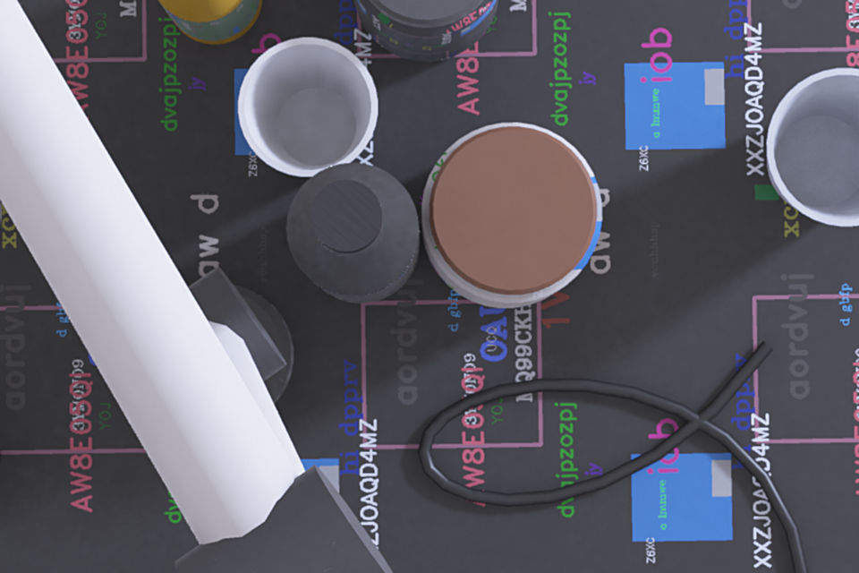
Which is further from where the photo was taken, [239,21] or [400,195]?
[239,21]

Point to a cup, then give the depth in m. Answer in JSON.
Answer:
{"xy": [308, 106], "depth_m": 1.307}

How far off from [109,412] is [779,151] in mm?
364

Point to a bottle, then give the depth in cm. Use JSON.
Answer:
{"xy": [354, 232], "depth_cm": 107.8}

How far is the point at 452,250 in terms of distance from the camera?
3.906 ft

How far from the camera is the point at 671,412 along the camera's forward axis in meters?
1.300

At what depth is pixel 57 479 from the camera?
1.305 m

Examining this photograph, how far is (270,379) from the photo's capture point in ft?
4.172

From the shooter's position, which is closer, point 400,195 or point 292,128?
point 400,195

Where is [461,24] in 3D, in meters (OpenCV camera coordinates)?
(0.015, -0.122, 1.207)

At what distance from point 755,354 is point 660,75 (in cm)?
14.9

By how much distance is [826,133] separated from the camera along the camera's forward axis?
1307 millimetres

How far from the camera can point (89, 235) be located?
2.960ft

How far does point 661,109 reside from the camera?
4.303 feet

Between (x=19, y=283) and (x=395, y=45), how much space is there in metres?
0.228

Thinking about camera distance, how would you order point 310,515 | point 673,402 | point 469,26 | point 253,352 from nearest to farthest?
point 310,515 < point 253,352 < point 469,26 < point 673,402

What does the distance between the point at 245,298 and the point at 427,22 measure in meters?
0.176

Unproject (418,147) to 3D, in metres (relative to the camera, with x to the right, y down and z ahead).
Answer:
(-0.006, -0.071, 1.311)

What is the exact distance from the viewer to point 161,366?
2.914 ft
